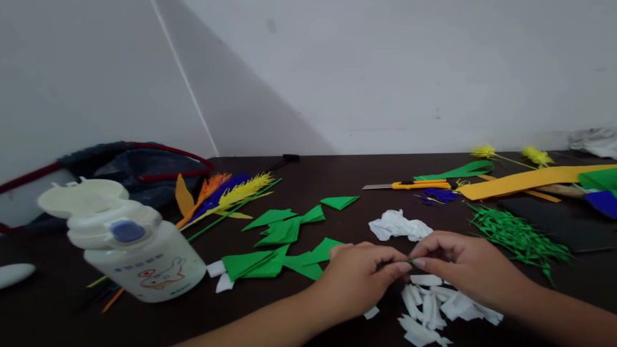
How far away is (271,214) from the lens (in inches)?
18.00

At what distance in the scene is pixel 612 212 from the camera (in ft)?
0.918

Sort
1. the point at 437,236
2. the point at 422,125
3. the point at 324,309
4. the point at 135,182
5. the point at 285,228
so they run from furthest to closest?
the point at 422,125 → the point at 135,182 → the point at 285,228 → the point at 437,236 → the point at 324,309

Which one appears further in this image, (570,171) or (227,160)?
(227,160)

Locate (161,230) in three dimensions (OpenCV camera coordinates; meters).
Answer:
(-0.155, 0.084, 0.276)

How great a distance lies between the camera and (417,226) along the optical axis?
1.080ft

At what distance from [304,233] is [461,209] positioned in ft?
0.997

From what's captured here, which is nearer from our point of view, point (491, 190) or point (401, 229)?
point (401, 229)

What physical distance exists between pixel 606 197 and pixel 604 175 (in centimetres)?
10.4

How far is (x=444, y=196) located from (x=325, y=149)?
0.474 m

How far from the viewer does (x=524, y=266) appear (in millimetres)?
237

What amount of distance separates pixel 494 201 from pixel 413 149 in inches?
14.87

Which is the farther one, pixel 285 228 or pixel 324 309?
pixel 285 228

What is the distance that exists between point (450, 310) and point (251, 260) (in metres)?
0.265

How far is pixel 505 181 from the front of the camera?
43.7 centimetres

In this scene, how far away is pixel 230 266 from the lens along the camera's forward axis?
1.090 feet

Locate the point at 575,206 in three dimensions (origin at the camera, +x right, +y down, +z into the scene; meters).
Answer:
(0.500, 0.082, 0.325)

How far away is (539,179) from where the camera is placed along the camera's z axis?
40.8 centimetres

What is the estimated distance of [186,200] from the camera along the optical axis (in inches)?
20.60

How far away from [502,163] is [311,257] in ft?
2.108

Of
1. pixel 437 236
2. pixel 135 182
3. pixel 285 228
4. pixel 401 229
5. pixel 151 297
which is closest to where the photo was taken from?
pixel 437 236

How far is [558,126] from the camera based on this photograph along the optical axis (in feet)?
1.996

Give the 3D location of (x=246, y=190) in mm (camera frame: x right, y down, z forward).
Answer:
(-138, 53, 561)
